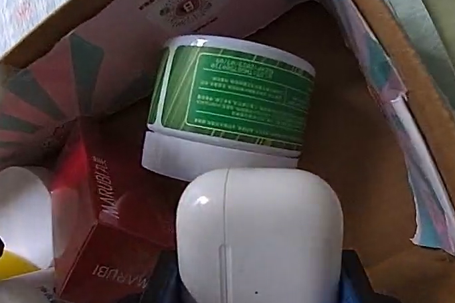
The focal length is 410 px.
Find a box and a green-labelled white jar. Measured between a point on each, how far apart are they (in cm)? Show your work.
Box: at (451, 132), depth ≈ 10.2 cm
Green-labelled white jar: at (232, 110), depth ≈ 15.1 cm
Offset across the image ≈ 6.2 cm
Depth offset = 15.1 - 10.2 = 4.9 cm
Straight-line distance = √(offset across the image² + depth offset²) = √(6.2² + 4.9²) = 7.9 cm
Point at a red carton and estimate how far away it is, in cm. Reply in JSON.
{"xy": [115, 230], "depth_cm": 14.4}
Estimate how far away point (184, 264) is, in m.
0.103
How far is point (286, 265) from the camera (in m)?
0.100
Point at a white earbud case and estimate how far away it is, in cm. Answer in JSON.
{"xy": [259, 263], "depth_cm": 10.0}
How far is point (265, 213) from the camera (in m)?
0.099
